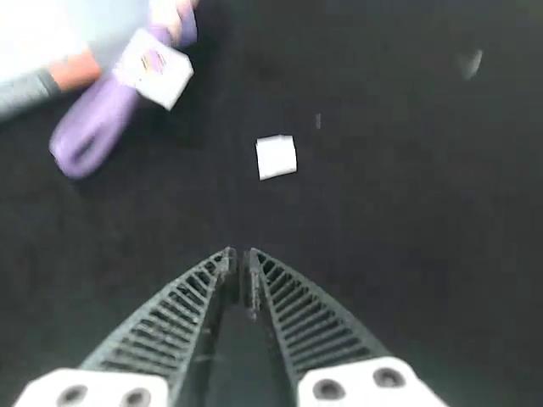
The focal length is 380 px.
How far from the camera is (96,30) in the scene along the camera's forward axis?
0.737ft

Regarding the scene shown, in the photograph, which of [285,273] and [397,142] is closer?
[285,273]

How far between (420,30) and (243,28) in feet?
0.414

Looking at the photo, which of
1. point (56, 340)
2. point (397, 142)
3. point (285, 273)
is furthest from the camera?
point (397, 142)

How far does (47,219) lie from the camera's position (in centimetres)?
18.8

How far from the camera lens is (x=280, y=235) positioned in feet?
0.676

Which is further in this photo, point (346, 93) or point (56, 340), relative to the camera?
point (346, 93)

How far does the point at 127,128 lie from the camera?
8.29 inches

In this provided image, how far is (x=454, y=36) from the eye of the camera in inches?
10.84

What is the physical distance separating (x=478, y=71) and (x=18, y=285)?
12.01 inches

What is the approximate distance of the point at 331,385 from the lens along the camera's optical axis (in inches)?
3.02

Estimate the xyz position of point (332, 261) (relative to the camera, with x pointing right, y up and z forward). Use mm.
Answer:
(35, -33, 207)

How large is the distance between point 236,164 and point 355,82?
3.87 inches

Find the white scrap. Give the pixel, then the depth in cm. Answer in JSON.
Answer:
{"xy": [276, 158], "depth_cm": 22.0}

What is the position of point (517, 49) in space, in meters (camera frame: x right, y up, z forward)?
(0.185, 0.111, 0.282)

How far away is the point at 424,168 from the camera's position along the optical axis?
0.768 feet

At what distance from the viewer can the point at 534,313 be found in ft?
0.708

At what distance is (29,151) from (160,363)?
160mm
